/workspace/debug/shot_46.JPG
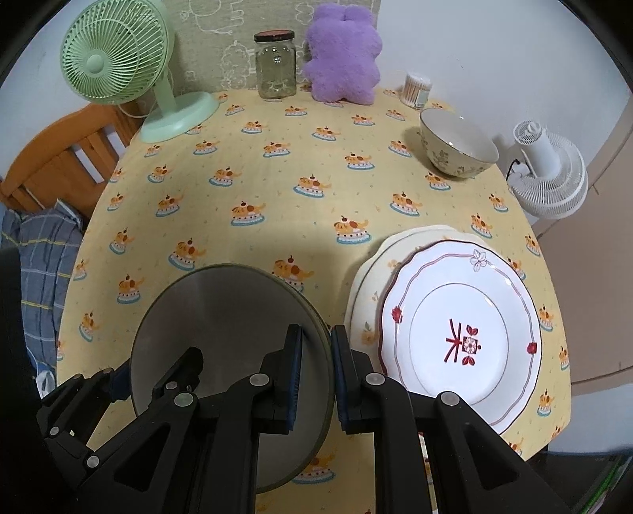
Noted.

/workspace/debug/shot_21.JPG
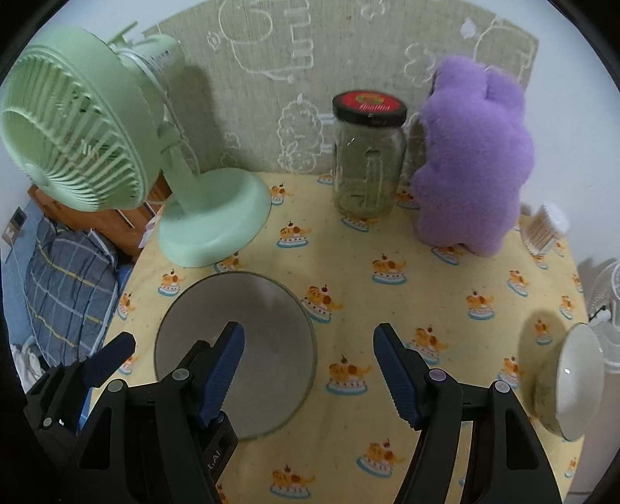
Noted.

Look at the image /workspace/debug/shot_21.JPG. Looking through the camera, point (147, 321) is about 23.5 cm away.
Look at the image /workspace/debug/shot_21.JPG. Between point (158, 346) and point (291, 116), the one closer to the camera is point (158, 346).
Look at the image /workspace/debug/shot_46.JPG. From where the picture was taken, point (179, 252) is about 23.7 cm away.
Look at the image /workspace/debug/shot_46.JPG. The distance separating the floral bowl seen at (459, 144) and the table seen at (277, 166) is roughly 28.1 cm.
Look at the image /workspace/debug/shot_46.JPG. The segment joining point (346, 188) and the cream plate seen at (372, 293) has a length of 15.2 cm.
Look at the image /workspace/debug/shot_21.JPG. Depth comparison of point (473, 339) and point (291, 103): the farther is point (291, 103).
